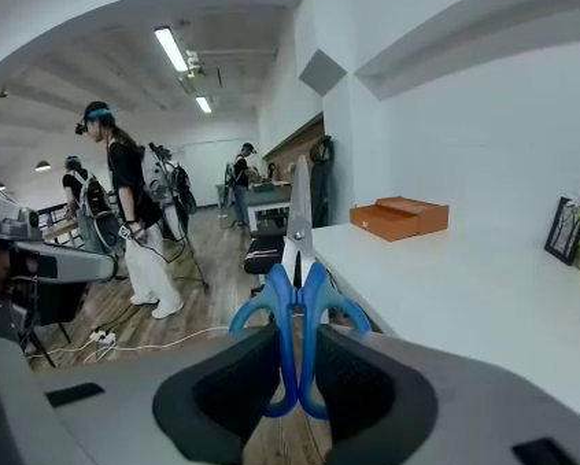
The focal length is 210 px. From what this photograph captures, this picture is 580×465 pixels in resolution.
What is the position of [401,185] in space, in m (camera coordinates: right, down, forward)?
(0.591, -0.244, 1.004)

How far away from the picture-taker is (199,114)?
15.658ft

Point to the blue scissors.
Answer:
(296,323)

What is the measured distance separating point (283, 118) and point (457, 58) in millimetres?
2664

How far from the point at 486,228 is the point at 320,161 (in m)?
0.99

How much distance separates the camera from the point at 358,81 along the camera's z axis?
37.75 inches

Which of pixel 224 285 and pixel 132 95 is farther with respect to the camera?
pixel 132 95

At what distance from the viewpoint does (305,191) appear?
13.5cm

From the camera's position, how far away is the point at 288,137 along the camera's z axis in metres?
2.76

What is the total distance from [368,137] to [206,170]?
494.6 centimetres

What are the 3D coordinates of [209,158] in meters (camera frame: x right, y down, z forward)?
(-2.132, -1.922, 5.041)

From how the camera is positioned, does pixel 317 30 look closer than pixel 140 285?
Yes

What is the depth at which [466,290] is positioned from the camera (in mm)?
315

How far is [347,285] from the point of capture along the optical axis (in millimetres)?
406

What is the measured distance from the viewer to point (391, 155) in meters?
1.03

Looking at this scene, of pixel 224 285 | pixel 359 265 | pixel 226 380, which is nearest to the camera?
pixel 226 380

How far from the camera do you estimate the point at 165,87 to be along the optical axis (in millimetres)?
4096

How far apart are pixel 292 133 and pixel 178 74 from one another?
2.58 meters
